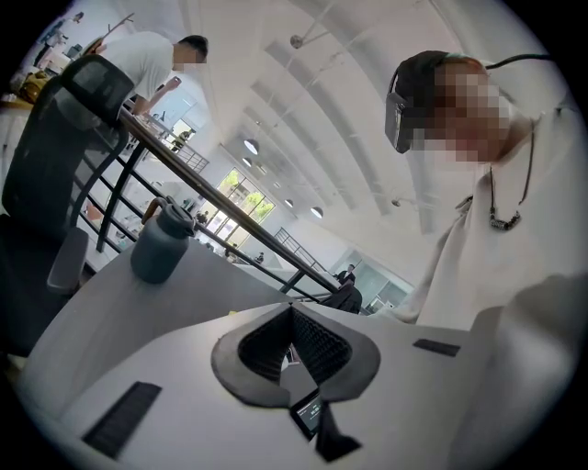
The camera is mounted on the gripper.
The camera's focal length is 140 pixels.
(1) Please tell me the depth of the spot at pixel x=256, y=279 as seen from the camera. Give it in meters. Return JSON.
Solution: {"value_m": 0.869}
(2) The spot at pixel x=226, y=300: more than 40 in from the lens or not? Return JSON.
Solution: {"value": false}
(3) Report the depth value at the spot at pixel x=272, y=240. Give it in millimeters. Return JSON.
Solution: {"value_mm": 928}
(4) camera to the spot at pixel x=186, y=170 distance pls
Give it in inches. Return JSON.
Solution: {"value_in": 23.9}
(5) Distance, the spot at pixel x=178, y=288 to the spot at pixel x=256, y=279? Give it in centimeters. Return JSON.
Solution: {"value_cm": 54.5}
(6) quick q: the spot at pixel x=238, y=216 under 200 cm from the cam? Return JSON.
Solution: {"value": true}
